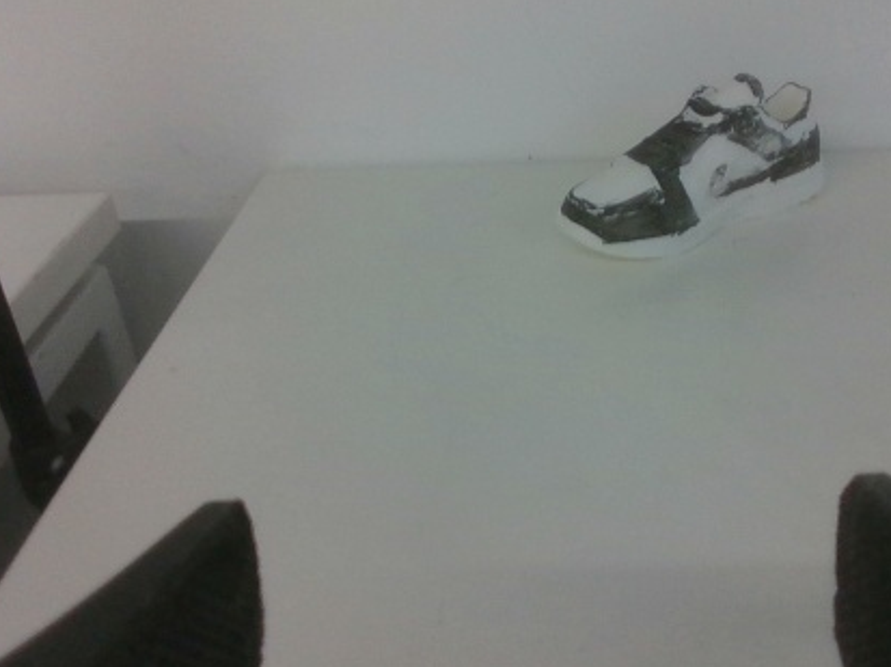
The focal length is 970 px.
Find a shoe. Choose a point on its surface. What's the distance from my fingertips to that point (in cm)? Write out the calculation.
Where the fingertips would meet: at (565, 546), depth ≈ 11.9 cm
Shoe: at (723, 167), depth ≈ 52.3 cm
Ahead = object depth − fingertip depth = 52.3 − 11.9 = 40.4 cm
Right of the fingertips ≈ 9.7 cm
Down from the fingertips ≈ -10.6 cm
Straight-line distance = √(ahead² + right² + down²) = √(40.4² + 9.7² + (-10.6)²) = 42.9 cm
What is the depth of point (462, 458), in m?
0.381
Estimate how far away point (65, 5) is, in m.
0.600
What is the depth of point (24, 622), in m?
0.320
